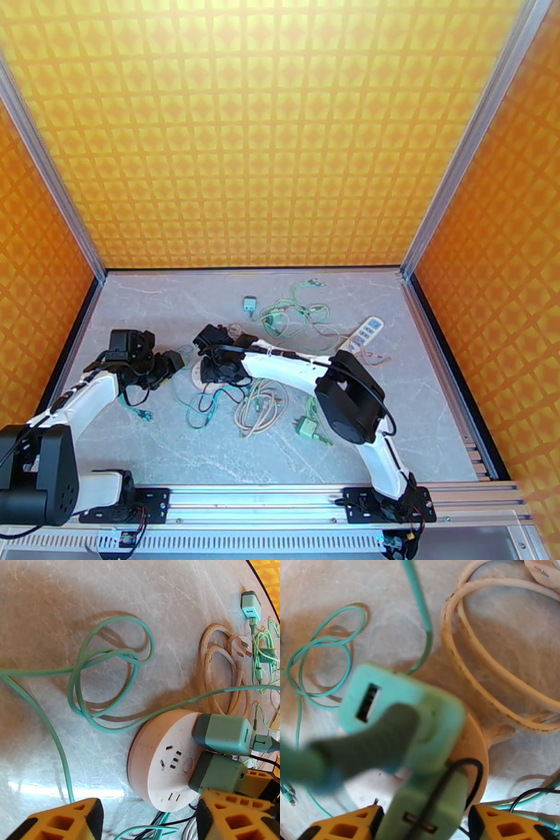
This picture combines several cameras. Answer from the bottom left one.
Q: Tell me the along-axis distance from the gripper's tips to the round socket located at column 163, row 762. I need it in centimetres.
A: 5.1 cm
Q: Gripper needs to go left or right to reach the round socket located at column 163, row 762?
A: right
